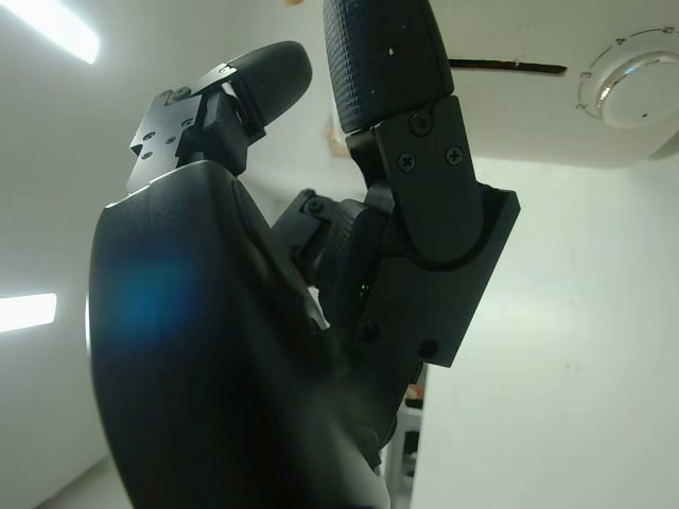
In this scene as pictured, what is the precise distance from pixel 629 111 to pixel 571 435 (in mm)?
201

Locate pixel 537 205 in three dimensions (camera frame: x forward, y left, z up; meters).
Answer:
(0.282, -0.185, 0.037)

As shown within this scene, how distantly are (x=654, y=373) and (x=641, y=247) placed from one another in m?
0.06

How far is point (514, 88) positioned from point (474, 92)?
0.02 m

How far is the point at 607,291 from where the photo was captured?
18.6 centimetres

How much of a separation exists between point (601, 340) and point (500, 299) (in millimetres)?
155

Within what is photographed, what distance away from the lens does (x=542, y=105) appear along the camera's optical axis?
137 mm

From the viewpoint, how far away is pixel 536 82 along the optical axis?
0.13 metres

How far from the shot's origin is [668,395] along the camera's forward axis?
0.454 feet

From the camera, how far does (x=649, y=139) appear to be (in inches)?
5.50

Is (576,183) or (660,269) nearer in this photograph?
(660,269)

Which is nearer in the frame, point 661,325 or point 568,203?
point 661,325

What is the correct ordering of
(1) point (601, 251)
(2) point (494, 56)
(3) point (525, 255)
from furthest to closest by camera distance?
(3) point (525, 255), (1) point (601, 251), (2) point (494, 56)

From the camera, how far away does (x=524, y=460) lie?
25.8cm

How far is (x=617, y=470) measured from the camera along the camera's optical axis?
0.16m

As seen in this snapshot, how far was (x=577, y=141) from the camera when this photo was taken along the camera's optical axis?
0.491 feet

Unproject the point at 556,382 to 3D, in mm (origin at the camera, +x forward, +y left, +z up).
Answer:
(228, -164, -99)

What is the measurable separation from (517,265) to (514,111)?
0.21m

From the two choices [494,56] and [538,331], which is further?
[538,331]

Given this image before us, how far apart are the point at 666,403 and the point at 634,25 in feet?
0.53

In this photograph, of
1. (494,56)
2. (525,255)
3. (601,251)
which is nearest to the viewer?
(494,56)

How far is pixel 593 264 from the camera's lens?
0.656ft

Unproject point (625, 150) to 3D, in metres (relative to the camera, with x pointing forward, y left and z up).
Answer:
(0.149, -0.141, 0.046)
